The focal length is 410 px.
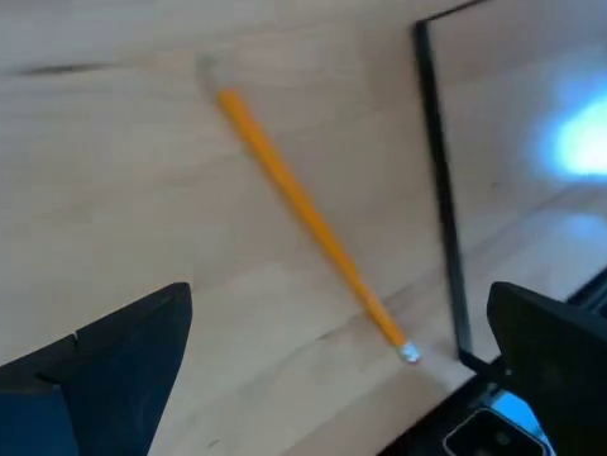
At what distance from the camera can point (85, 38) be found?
0.132 meters

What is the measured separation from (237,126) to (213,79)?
19mm

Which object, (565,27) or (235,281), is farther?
(565,27)

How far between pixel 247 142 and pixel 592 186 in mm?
299

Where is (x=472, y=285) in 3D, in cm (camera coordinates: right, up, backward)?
(10.7, -3.7, -26.2)

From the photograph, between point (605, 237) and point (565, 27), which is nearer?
point (565, 27)

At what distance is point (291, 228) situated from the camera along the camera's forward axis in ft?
0.606

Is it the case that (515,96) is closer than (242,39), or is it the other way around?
(242,39)

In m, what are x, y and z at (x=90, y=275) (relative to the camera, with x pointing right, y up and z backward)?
(-0.076, -0.017, -0.144)

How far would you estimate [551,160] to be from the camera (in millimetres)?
289

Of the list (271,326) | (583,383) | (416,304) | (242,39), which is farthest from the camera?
(416,304)

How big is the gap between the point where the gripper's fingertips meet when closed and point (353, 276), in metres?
0.097

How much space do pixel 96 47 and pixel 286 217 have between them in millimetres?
95

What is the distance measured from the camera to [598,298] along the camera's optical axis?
34.2 centimetres

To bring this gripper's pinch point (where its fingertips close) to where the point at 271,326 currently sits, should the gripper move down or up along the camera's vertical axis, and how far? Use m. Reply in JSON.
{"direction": "down", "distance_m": 0.025}

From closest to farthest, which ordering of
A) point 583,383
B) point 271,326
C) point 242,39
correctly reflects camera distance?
point 583,383 < point 242,39 < point 271,326

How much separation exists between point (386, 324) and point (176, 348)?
14.7 cm

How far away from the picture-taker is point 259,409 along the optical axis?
191mm

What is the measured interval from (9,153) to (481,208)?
0.240 m

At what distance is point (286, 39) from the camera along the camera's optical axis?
0.557 feet

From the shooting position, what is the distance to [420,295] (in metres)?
0.238

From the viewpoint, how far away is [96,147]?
139mm

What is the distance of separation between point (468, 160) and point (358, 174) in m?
0.082

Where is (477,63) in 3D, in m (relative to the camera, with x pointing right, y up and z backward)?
(0.098, 0.093, -0.233)

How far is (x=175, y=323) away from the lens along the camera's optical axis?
96mm

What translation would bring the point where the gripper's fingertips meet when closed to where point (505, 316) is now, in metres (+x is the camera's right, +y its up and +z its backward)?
(0.038, 0.000, 0.016)

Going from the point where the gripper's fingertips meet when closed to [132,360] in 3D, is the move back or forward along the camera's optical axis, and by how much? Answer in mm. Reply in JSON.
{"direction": "back", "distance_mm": 33}
